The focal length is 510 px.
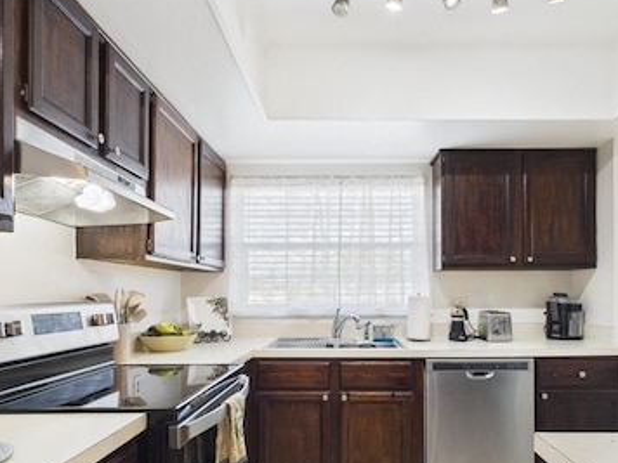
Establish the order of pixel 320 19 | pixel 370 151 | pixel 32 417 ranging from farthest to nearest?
pixel 370 151 → pixel 320 19 → pixel 32 417

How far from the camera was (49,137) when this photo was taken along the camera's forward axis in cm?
152

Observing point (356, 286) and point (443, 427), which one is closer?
point (443, 427)

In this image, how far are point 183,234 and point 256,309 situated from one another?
3.26 ft

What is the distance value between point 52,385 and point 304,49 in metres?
1.98

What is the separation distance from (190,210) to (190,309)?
2.47ft

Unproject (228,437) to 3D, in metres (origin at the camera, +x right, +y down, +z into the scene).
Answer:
(-0.29, 0.75, 1.81)

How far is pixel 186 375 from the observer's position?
194 centimetres

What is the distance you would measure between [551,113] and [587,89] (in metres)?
0.23

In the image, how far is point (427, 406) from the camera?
2.72 meters

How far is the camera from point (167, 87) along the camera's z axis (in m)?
2.37

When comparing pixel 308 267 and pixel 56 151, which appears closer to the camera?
pixel 56 151

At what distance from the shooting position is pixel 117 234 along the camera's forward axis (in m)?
2.30

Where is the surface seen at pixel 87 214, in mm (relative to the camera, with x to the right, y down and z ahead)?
(-842, -56, 2060)

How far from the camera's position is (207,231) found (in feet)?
10.3

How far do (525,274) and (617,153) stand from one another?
0.93 meters

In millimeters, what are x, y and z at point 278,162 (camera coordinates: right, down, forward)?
(-196, -460, 3606)

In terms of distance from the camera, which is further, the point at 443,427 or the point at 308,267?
the point at 308,267

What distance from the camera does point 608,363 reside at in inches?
106

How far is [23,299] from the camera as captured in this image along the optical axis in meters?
1.93

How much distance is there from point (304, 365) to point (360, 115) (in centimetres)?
138

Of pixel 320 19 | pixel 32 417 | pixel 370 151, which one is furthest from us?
pixel 370 151

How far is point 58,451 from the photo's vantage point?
103 cm
